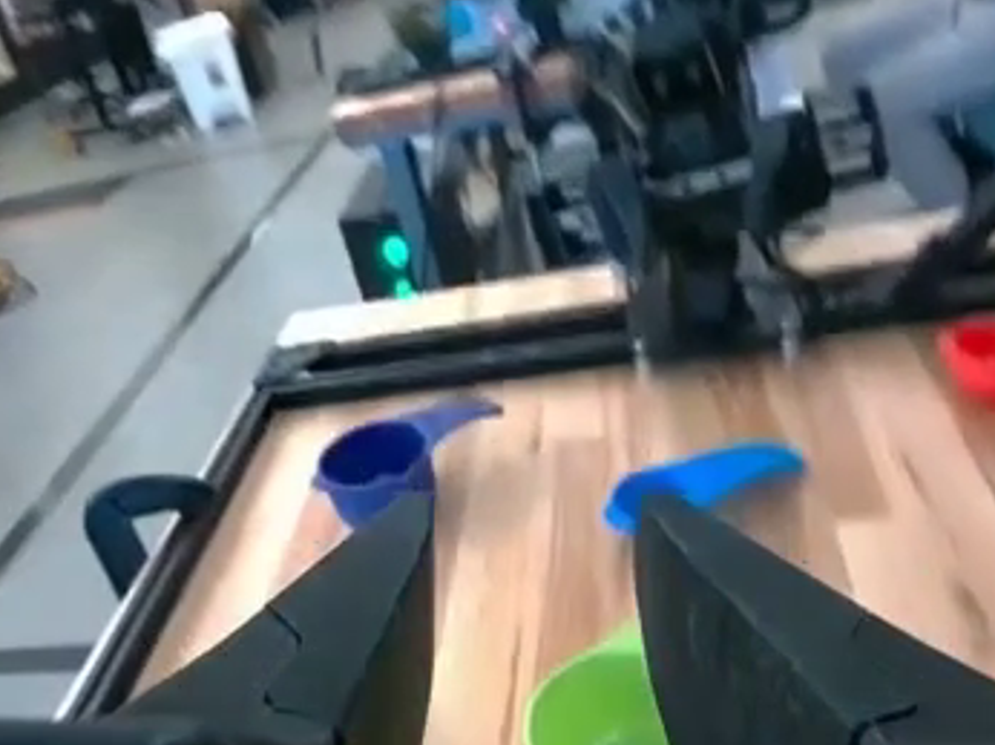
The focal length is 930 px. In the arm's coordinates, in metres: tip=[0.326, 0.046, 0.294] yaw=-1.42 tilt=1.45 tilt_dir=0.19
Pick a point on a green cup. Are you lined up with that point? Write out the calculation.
Green cup: at (602, 743)
Going straight down, the gripper lands: below the image
Gap right in the image ≈ -0.022 m
Gap up in the image ≈ 0.217 m
Image right, in the arm's axes = (cos(yaw), sin(yaw)) = (cos(-1.42), sin(-1.42)) = (0.150, -0.989)
Image up, in the arm's axes = (-sin(yaw), cos(yaw)) = (0.989, 0.150)
Move = gap right × image right + gap up × image up = -0.022 × (0.150, -0.989) + 0.217 × (0.989, 0.150) = (0.211, 0.054) m
Goal = tip + move = (0.326, 0.046) + (0.211, 0.054) = (0.537, 0.100) m
Distance to move = √(0.211² + 0.054²) = 0.218 m
Lined up (within 0.02 m)? 0.218 ≥ 0.02, so no
